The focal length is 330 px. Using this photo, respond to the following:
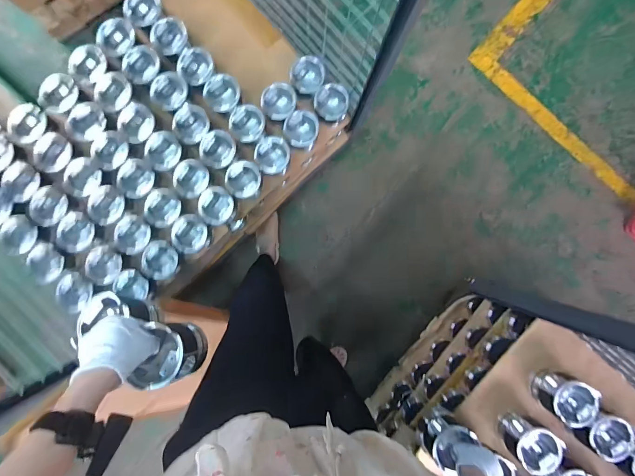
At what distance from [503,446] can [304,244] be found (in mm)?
900

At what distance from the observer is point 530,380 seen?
819 millimetres

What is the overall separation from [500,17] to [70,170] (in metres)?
1.680

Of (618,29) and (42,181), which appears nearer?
(42,181)

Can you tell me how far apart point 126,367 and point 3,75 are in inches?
62.54

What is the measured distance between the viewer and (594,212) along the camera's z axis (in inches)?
54.73

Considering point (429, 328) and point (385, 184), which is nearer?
point (429, 328)

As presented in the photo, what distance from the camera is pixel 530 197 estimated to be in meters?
1.425

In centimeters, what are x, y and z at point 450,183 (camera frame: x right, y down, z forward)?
(57.7, -23.7, 145.3)

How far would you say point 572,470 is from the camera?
2.489 ft

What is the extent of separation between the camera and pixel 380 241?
1441 millimetres

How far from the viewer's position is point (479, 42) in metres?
1.371

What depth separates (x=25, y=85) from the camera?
139.3cm

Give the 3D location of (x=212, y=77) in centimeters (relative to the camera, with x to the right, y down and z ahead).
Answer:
(-29.6, -45.2, 94.3)

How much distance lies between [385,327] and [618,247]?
1.022 metres

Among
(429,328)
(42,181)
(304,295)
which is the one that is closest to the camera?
(42,181)

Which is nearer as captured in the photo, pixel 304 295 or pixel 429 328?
pixel 429 328

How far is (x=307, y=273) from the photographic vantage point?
1.385 meters

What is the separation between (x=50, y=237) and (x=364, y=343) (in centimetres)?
114.6

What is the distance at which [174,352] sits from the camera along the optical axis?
0.532 meters

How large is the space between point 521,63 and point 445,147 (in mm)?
454

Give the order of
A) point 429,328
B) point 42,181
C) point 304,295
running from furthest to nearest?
1. point 304,295
2. point 429,328
3. point 42,181

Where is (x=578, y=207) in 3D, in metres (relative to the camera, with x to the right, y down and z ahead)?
(1.105, -0.131, 1.416)
